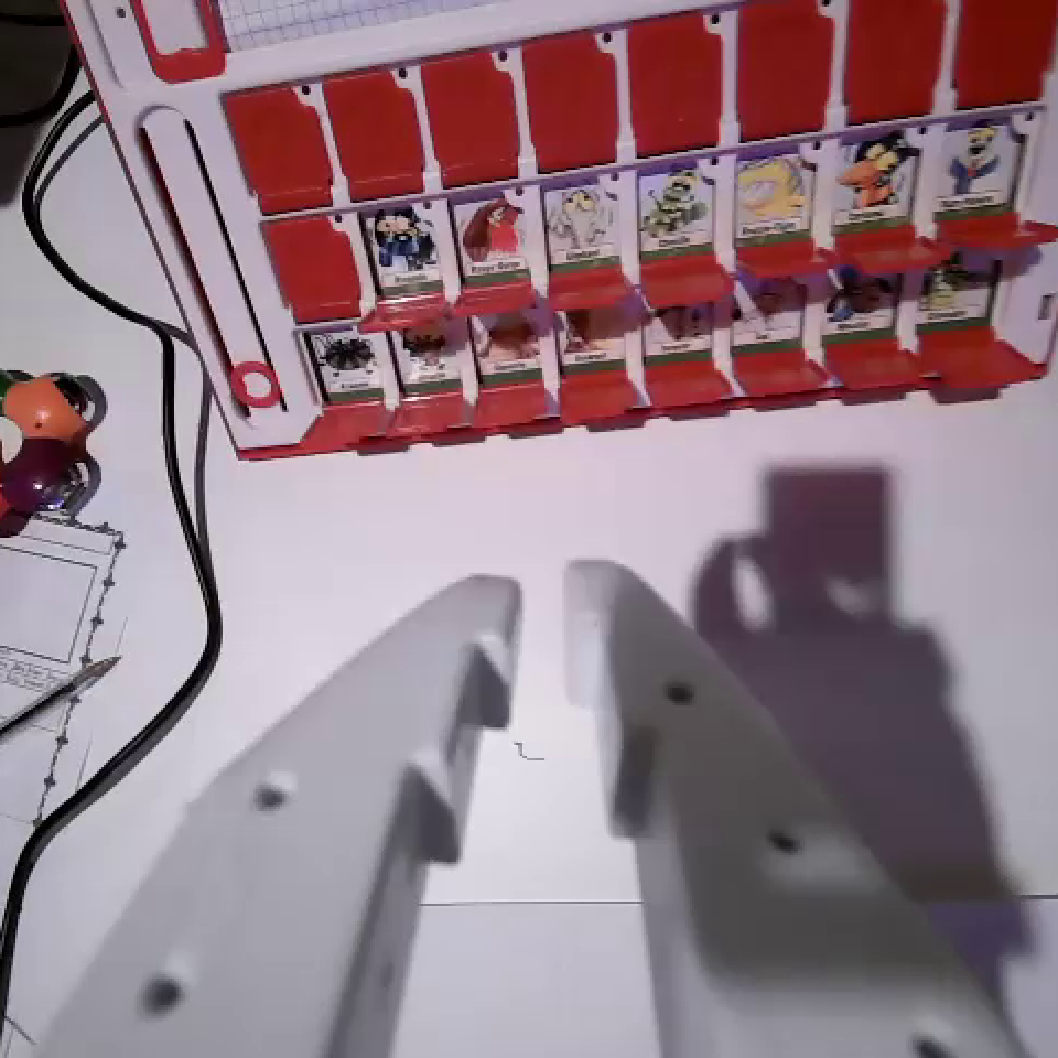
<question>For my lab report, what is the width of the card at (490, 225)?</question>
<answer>That'd be about 2.3 cm.</answer>
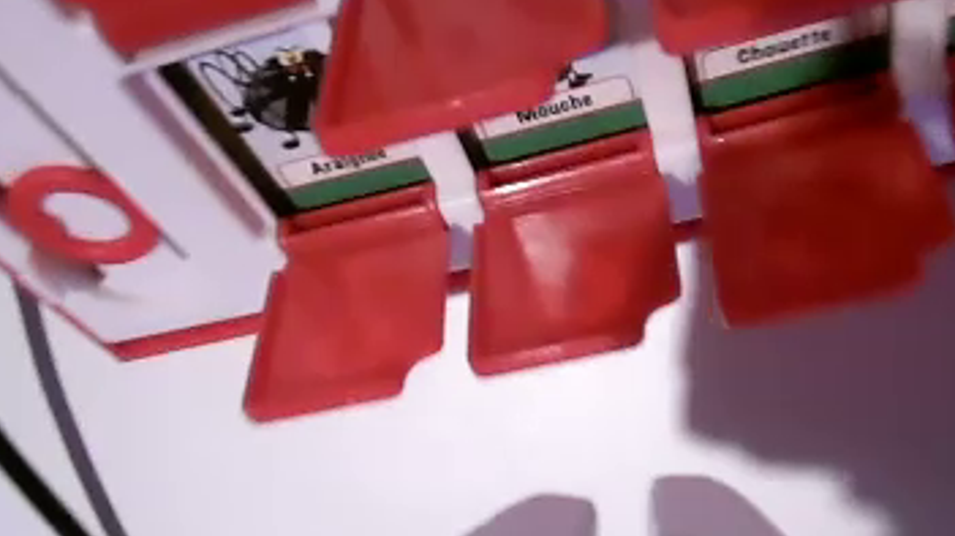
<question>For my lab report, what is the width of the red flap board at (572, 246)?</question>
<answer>That'd be about 2.7 cm.</answer>
